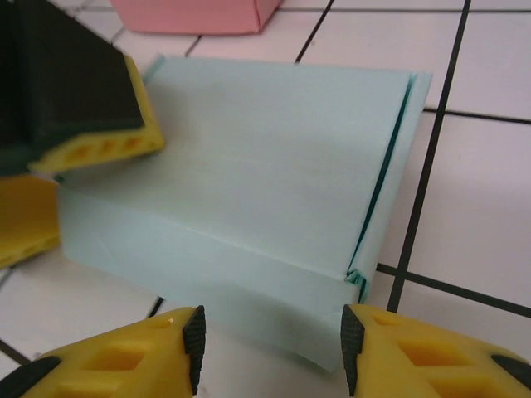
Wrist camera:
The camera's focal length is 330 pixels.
Is a small rightward camera yaw a good way to centre the pink box at 185,16? no
Sweeping your eyes across from the left edge, would the pink box at 185,16 be seen after or before the midpoint? before
